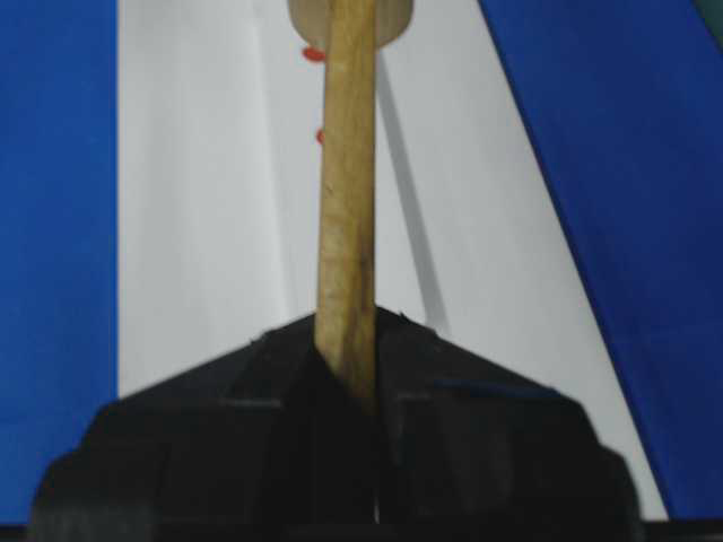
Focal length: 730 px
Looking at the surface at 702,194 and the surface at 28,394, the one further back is the surface at 702,194.
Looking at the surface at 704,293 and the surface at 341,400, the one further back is the surface at 704,293.
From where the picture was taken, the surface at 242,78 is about 41.6cm away.
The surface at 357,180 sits 12.5cm from the camera.
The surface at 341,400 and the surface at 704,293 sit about 30.3cm from each other.
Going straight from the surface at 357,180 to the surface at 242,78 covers 31.4cm.
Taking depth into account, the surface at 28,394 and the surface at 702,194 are 35.0cm apart.
